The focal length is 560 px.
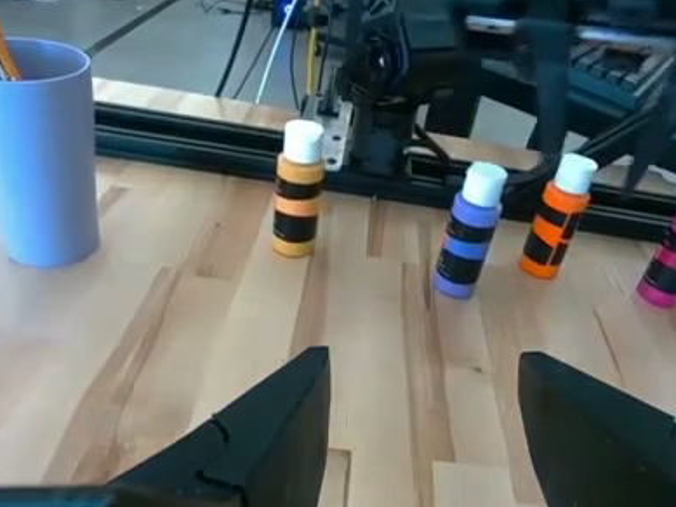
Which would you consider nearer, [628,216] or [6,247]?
[6,247]

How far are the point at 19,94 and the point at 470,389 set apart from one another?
1.001 ft

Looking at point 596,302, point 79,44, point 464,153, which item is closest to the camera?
point 596,302

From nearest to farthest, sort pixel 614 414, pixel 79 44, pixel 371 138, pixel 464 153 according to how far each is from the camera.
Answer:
pixel 614 414
pixel 371 138
pixel 464 153
pixel 79 44

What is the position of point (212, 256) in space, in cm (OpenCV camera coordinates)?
(-9.1, 0.2, 42.1)

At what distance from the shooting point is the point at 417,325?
1.267 ft

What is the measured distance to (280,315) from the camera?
37.8cm

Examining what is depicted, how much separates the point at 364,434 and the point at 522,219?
301 millimetres

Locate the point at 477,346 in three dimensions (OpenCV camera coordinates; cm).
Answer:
(9.5, 6.3, 37.6)

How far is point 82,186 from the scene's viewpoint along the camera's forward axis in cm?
37.6

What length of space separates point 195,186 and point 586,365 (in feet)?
1.139

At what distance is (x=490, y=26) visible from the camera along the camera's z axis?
0.319 meters

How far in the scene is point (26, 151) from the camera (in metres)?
0.337

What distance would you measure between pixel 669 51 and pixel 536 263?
203mm

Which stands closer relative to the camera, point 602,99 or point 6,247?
point 6,247

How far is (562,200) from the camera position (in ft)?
1.368

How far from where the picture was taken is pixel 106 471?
10.72 inches

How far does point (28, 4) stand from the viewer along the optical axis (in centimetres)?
358.6

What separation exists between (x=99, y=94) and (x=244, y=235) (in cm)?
29.0

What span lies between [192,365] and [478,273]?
21.3 cm

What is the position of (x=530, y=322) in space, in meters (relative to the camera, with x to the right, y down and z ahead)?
(0.142, 0.051, 0.405)

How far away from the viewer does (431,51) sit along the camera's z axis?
429mm

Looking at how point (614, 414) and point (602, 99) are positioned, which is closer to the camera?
point (614, 414)
